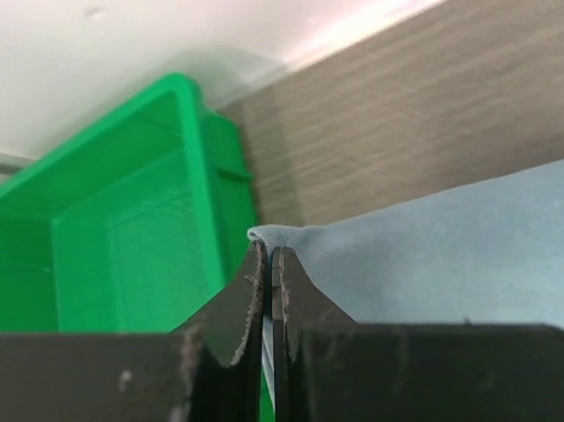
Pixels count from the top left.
- Which one's further back, the cloth at x=500, y=256 or the surface at x=129, y=134?
= surface at x=129, y=134
- Tell me the distance from the viewpoint to the surface at x=294, y=159. (Unit: cm) A rough figure will do. Number only.
= 30
- between the surface at x=111, y=28 and the surface at x=149, y=76 which is further from camera
= surface at x=149, y=76
